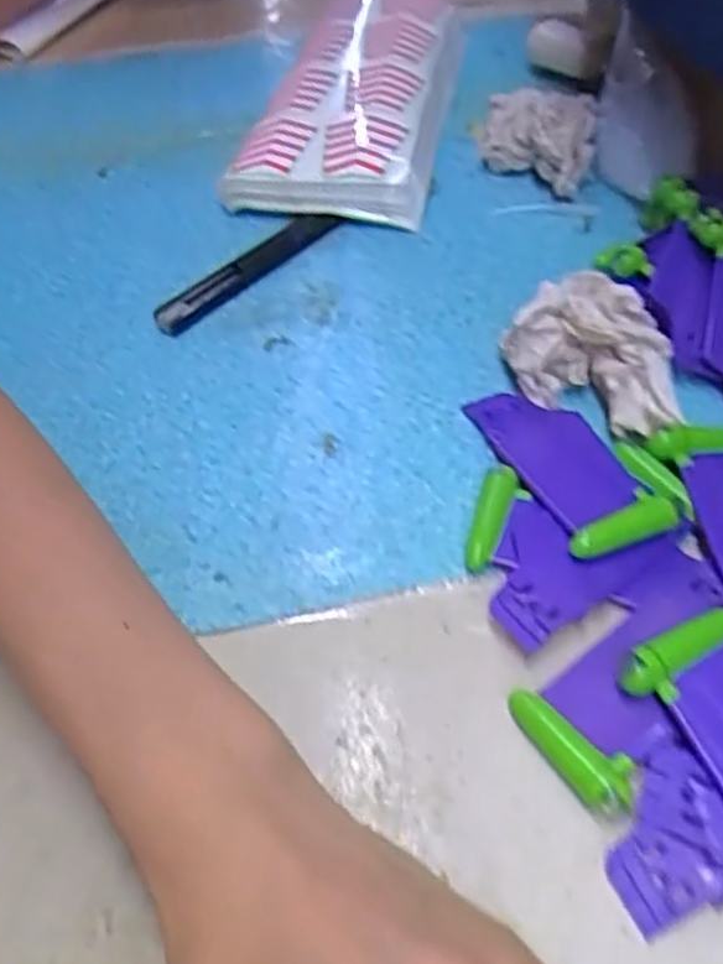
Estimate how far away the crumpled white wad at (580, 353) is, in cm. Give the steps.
Opposite edges: (500, 353), (672, 353)
Actual size ≈ 6.7 cm
Size in the image = 672 − 500 = 172 px
Focal length ≈ 860 px
Distance from the camera = focal length × actual size / size in the image = 860 × 6.7 / 172 = 33.5 cm
